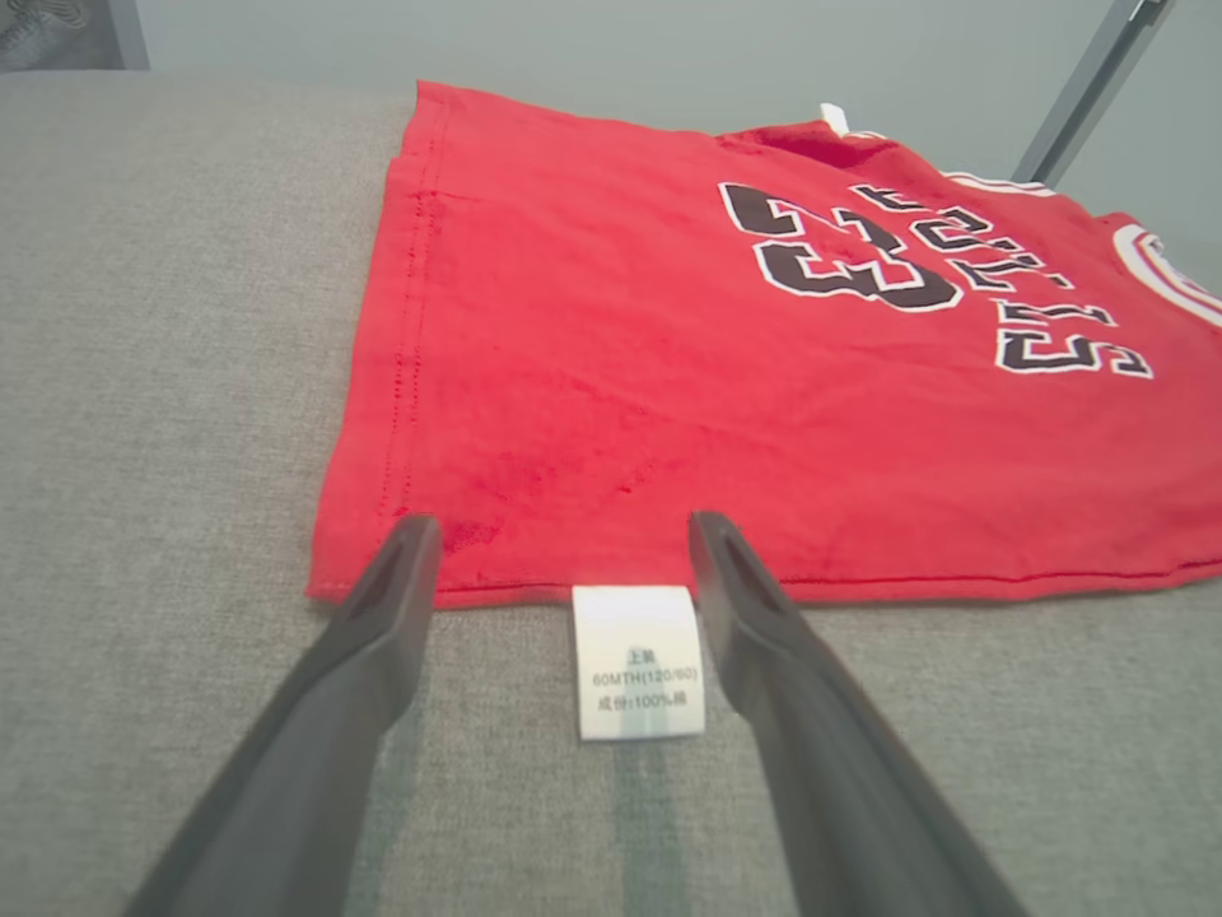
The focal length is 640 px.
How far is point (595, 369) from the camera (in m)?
0.19
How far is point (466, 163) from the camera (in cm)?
26.9
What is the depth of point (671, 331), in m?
0.20
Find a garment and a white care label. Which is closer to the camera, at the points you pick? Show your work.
Garment: pixel (810, 335), depth ~ 21.4 cm
White care label: pixel (640, 673), depth ~ 12.9 cm
Comparison: 12.9 < 21.4
Answer: white care label
